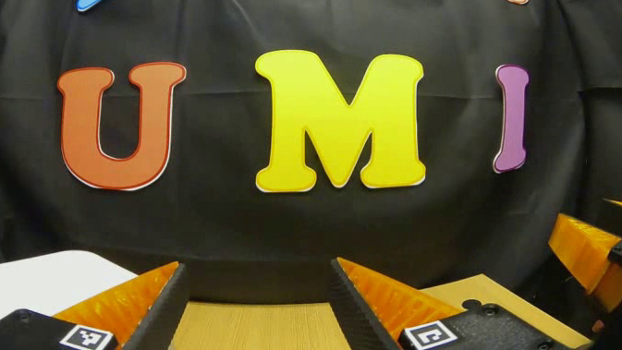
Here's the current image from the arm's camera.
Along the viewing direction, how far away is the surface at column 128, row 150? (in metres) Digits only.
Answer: 0.509
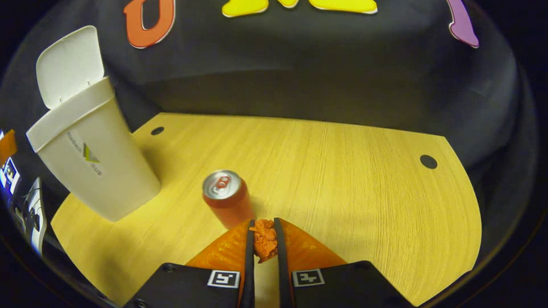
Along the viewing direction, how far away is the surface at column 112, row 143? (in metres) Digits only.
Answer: 0.204
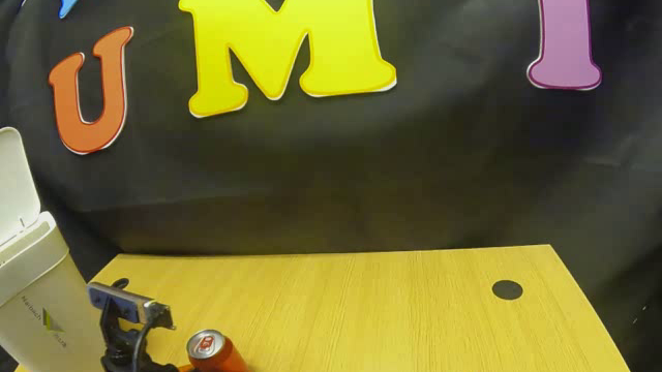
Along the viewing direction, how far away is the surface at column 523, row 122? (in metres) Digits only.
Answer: 0.468
